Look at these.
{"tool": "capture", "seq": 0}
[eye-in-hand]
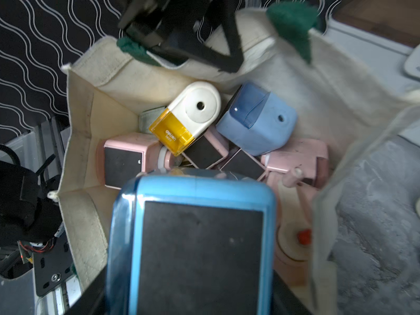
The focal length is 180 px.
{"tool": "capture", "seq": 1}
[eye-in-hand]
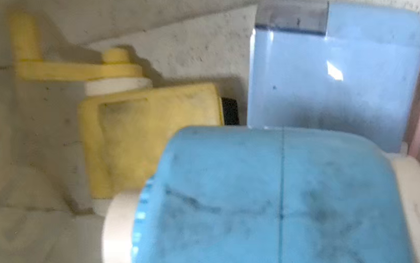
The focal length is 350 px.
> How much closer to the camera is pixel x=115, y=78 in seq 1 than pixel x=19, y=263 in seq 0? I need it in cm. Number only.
5.8
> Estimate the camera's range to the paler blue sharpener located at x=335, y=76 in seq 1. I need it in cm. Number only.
15.1
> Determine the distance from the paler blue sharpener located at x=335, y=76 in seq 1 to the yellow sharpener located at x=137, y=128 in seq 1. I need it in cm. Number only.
10.4
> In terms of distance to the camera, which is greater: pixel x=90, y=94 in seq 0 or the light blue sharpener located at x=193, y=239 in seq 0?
pixel x=90, y=94 in seq 0
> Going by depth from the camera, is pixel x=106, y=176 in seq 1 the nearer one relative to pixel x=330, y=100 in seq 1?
No.
